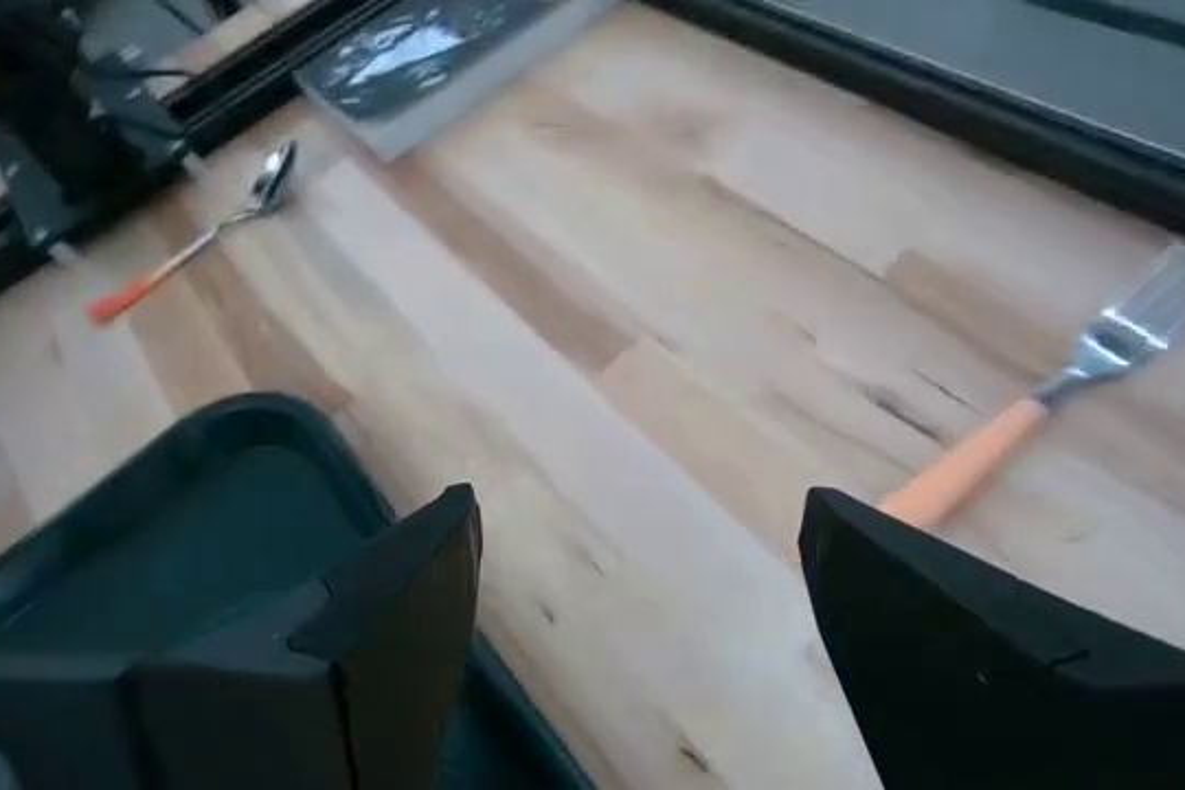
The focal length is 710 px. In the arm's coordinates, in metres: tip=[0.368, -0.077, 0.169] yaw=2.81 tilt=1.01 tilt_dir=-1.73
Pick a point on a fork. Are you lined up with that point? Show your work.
Fork: at (1144, 321)
Going straight down, the gripper lands at: (744, 745)
Offset right in the image ≈ 0.184 m
Offset up in the image ≈ 0.150 m
Image right, in the arm's axes = (cos(yaw), sin(yaw)) = (cos(2.81), sin(2.81)) = (-0.946, 0.326)
Image up, in the arm's axes = (-sin(yaw), cos(yaw)) = (-0.326, -0.946)
Move = offset right × image right + offset up × image up = 0.184 × (-0.946, 0.326) + 0.150 × (-0.326, -0.946) = (-0.223, -0.082) m
Goal = tip + move = (0.368, -0.077) + (-0.223, -0.082) = (0.145, -0.159) m
Distance to move = √((-0.223)² + (-0.082)²) = 0.238 m
Lined up (within 0.02 m)? 0.238 ≥ 0.02, so no
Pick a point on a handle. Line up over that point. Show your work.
Handle: at (953, 479)
Going straight down, the gripper lands at: (744, 745)
Offset right in the image ≈ 0.090 m
Offset up in the image ≈ 0.085 m
Image right, in the arm's axes = (cos(yaw), sin(yaw)) = (cos(2.81), sin(2.81)) = (-0.946, 0.326)
Image up, in the arm's axes = (-sin(yaw), cos(yaw)) = (-0.326, -0.946)
Move = offset right × image right + offset up × image up = 0.090 × (-0.946, 0.326) + 0.085 × (-0.326, -0.946) = (-0.113, -0.051) m
Goal = tip + move = (0.368, -0.077) + (-0.113, -0.051) = (0.255, -0.128) m
Distance to move = √((-0.113)² + (-0.051)²) = 0.124 m
Already lined up (within 0.02 m)? 0.124 ≥ 0.02, so no
